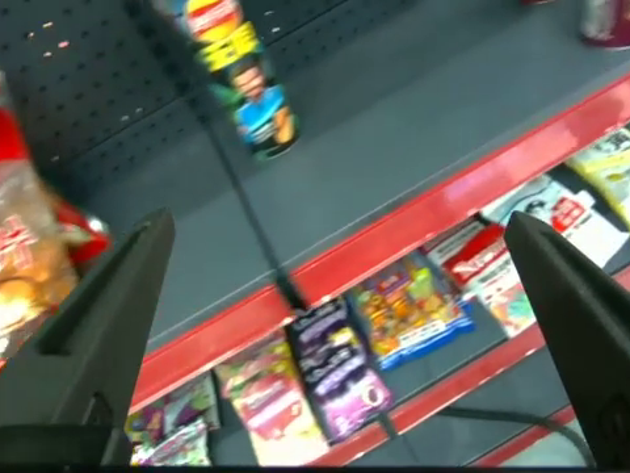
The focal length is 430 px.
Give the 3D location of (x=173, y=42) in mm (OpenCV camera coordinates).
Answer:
(-167, -228, 509)

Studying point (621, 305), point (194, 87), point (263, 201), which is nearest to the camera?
point (621, 305)

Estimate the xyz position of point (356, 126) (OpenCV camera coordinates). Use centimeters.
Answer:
(4.4, -11.6, 46.1)

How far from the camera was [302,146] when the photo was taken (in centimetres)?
47.3

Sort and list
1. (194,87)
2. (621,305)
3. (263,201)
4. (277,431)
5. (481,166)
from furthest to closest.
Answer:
(277,431)
(194,87)
(263,201)
(481,166)
(621,305)

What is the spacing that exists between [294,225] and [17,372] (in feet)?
1.077

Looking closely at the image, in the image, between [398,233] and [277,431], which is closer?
[398,233]

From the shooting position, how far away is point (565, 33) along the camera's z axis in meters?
0.435

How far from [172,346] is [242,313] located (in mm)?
66

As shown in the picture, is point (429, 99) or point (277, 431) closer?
point (429, 99)

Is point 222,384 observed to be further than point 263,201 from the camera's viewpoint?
Yes

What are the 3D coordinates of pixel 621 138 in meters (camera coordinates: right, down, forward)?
(0.575, -0.183, 0.815)

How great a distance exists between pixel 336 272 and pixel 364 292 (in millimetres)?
413

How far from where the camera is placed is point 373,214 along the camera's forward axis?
0.373m

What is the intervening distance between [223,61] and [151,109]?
19.1 centimetres

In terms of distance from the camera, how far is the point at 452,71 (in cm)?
46.4

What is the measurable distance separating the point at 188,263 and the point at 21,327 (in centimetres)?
15.1

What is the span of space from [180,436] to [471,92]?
69.3 cm

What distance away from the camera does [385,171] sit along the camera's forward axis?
1.318 ft

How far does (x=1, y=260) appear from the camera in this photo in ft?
1.269

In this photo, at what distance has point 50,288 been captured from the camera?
0.397 meters

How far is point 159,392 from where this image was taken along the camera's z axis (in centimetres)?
37.9

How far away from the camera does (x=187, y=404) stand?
0.796 meters
